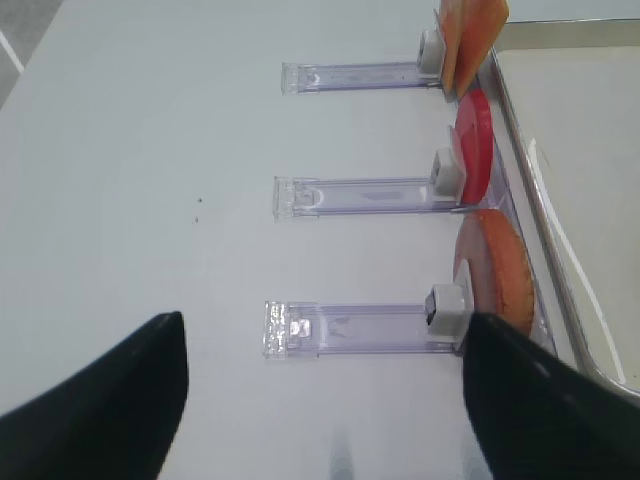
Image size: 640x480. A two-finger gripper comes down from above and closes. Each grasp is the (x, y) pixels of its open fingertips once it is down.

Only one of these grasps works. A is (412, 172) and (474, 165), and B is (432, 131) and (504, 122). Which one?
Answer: B

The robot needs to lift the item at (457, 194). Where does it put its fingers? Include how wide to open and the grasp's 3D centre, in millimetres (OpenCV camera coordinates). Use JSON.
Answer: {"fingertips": [[434, 145], [495, 144]], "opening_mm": 43, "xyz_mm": [103, -53, 354]}

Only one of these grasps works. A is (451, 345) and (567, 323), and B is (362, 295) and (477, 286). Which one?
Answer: A

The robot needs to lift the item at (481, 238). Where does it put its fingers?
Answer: [[434, 281], [550, 274]]

